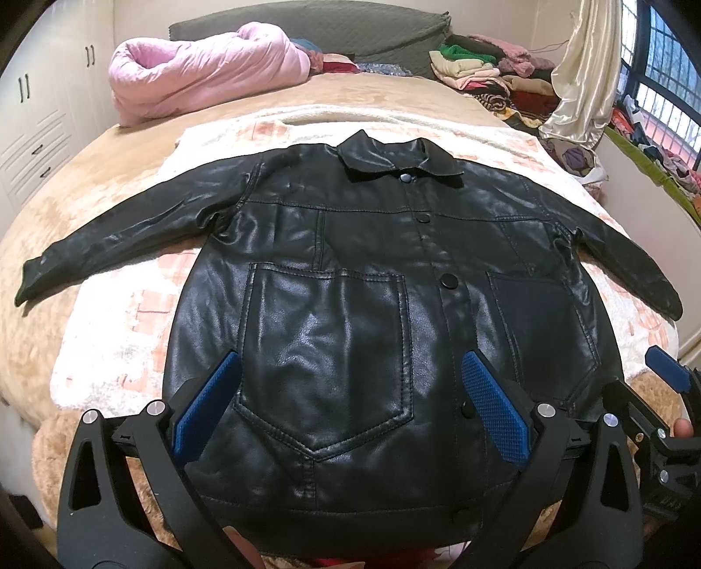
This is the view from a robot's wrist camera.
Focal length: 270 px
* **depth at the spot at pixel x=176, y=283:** 22.2 centimeters
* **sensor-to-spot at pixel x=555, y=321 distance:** 22.1 centimeters
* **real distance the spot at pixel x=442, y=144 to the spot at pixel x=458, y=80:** 131.6 centimeters
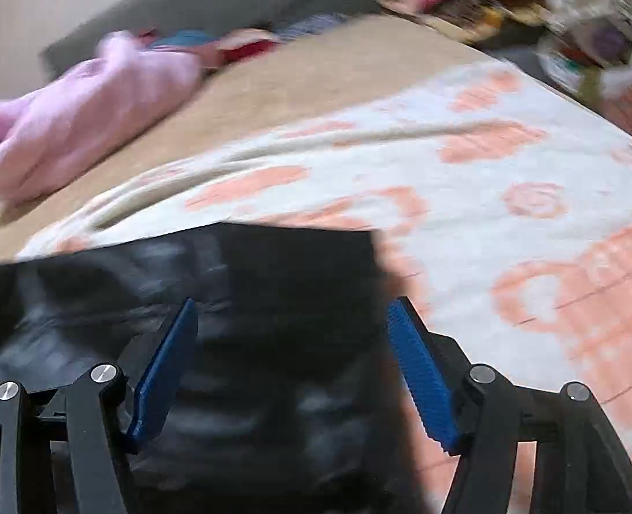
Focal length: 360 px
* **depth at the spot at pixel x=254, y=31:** 152.6 centimeters
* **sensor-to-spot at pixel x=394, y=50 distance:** 85.7 centimeters
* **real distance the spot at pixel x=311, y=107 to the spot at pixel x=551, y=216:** 52.6 centimeters
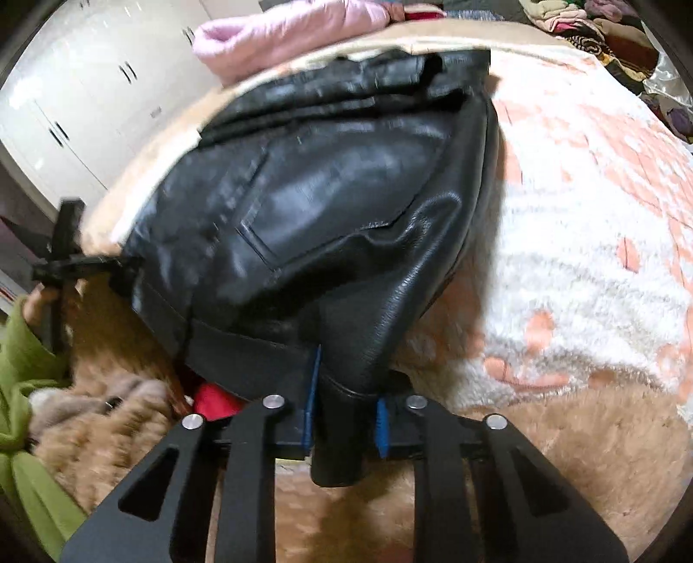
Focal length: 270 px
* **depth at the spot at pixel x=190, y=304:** 19.6 centimeters
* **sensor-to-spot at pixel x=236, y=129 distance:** 31.4 centimeters
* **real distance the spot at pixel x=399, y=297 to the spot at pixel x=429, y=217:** 3.6 centimeters
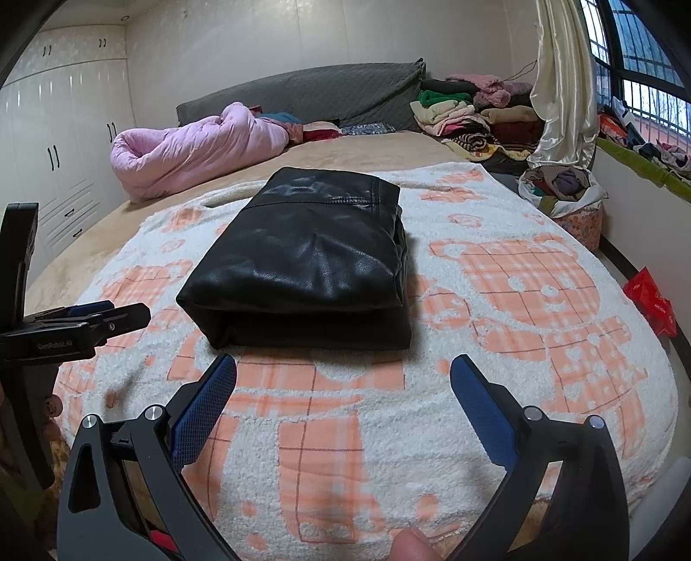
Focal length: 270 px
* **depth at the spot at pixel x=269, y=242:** 23.7 centimeters
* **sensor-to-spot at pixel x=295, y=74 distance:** 164.4 centimeters
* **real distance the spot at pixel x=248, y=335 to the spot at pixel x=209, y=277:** 6.8 centimeters
